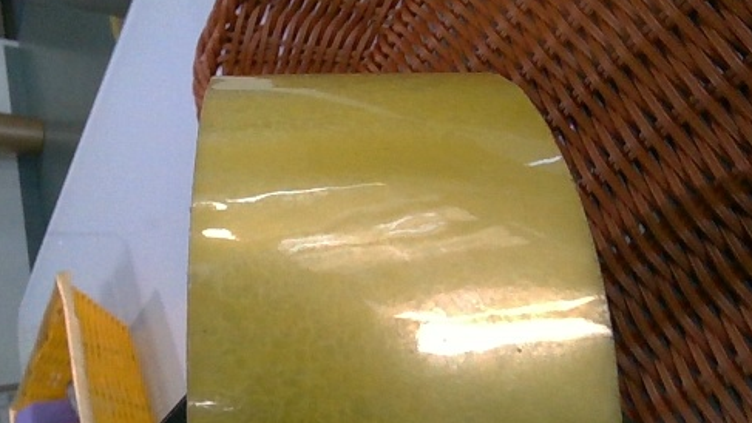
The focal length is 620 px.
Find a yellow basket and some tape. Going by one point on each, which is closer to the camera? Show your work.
Yellow basket: pixel (84, 348), depth: about 44.4 cm
Tape: pixel (406, 411), depth: about 6.7 cm
Compare the depths: 6.7 < 44.4
Answer: tape
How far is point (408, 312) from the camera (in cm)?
7.0
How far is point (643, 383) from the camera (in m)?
0.169
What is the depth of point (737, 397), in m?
0.152
